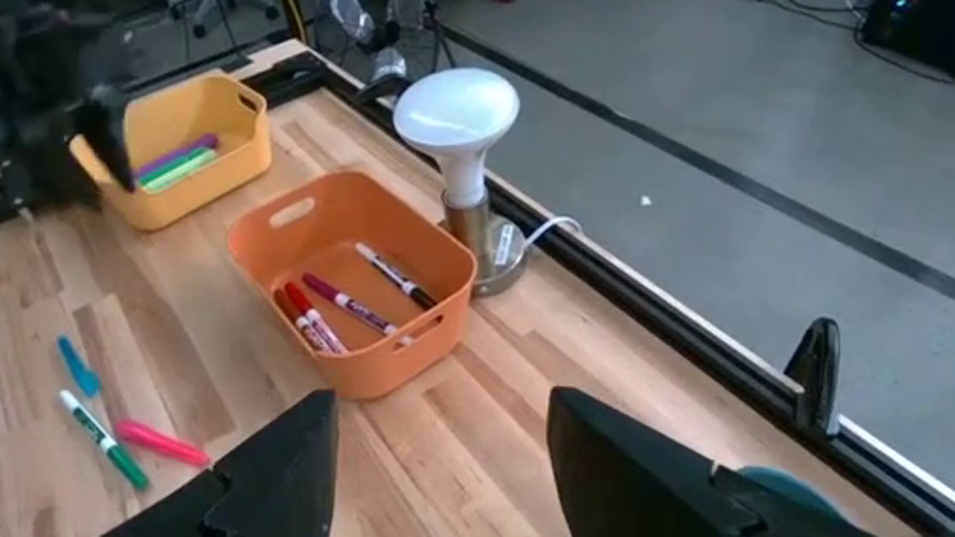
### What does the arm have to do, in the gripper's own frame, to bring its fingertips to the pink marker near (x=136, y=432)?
left: 0.217 m; down: 0.209 m; forward: 0.325 m

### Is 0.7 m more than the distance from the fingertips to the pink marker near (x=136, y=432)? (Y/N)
Y

